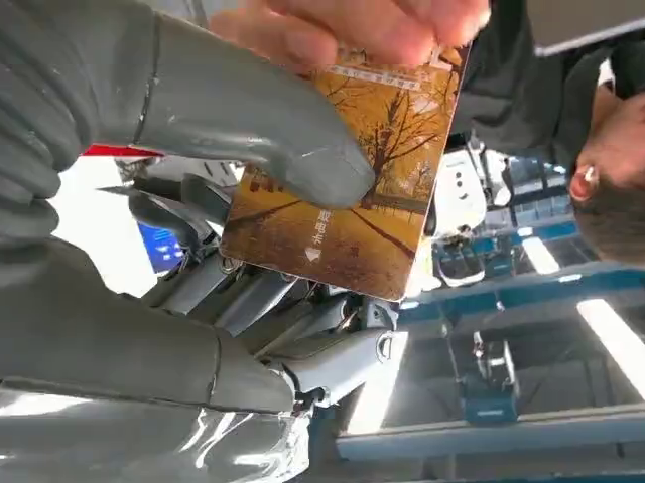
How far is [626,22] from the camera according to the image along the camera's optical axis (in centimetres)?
22.4

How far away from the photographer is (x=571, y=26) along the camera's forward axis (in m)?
0.23

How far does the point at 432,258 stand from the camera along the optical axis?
2195 mm

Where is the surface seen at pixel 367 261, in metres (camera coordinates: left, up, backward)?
(-0.013, -0.006, -0.125)

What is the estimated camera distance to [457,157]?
1.93 metres

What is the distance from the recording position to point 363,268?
0.12m

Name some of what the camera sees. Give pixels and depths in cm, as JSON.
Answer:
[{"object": "card", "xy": [375, 239], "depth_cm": 12.4}]

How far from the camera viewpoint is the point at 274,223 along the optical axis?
0.13m

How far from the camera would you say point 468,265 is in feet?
7.29

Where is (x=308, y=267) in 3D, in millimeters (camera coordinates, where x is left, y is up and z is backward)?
(4, -7, -127)

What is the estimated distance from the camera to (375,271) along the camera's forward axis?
125mm
